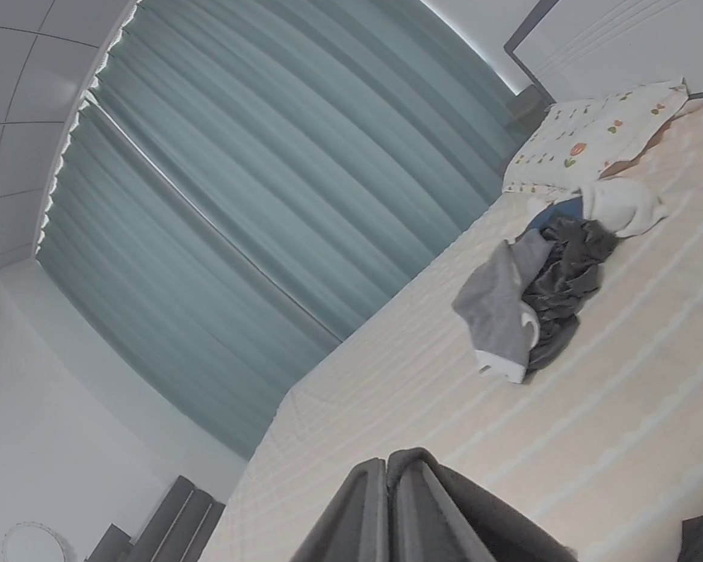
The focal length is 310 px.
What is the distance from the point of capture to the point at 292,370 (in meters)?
2.124

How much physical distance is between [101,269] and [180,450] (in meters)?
1.605

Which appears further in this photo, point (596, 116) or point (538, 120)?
point (538, 120)

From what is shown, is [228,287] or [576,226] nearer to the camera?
[576,226]

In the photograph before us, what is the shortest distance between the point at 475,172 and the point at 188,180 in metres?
1.679

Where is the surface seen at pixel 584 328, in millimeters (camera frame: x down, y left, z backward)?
(69, -349, -391)

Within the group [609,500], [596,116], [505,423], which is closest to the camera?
[609,500]

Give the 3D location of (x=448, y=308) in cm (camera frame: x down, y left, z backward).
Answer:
(7.8, -27.3, -84.9)

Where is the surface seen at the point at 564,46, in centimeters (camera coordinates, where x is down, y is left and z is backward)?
(-77.0, -65.7, -72.6)

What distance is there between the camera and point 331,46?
56.53 inches

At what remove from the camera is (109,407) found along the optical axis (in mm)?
2060

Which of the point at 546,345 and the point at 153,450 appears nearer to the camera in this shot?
the point at 546,345

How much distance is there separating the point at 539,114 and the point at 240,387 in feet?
8.353

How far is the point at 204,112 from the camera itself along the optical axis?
164.4 centimetres

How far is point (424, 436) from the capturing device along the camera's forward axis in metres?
0.518

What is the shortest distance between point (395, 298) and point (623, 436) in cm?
118.4

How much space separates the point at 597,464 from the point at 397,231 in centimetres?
153.7

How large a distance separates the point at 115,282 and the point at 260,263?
1.325 metres

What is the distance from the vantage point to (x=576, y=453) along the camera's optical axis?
10.45 inches

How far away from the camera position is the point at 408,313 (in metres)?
1.096

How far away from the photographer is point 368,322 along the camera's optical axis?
1.476m

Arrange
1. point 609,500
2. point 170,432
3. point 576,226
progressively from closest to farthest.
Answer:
point 609,500 < point 576,226 < point 170,432

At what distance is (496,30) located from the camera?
1.011 metres
